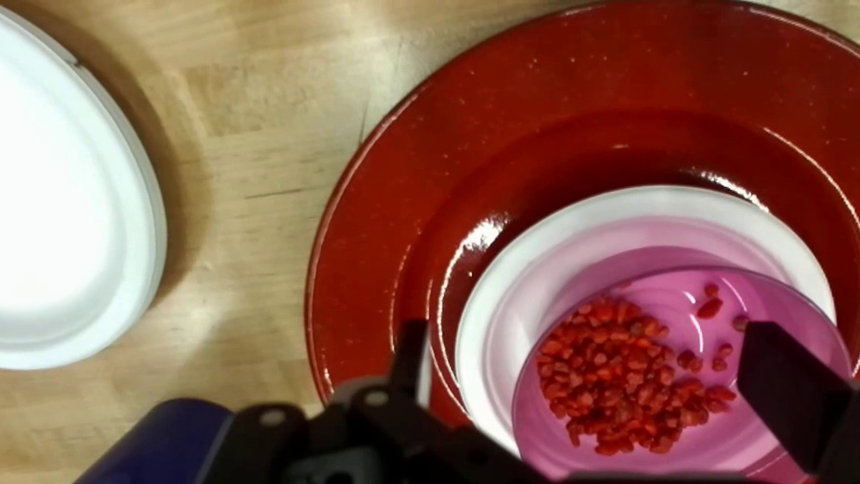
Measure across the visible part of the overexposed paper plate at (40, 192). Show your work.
True size ~ 12.4 cm
Opposite edges: (77, 60), (77, 361)
Apparent size = 361 - 60 = 301 px
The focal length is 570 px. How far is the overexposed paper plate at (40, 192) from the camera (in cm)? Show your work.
Distance from the camera = focal length * true size / apparent size = 570 * 12.4 / 301 = 23.5 cm
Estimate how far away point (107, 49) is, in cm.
21.0
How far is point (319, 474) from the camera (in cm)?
10.9
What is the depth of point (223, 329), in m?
0.259
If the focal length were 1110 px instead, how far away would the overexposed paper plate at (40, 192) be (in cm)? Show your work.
Distance from the camera = focal length * true size / apparent size = 1110 * 12.4 / 301 = 45.7 cm
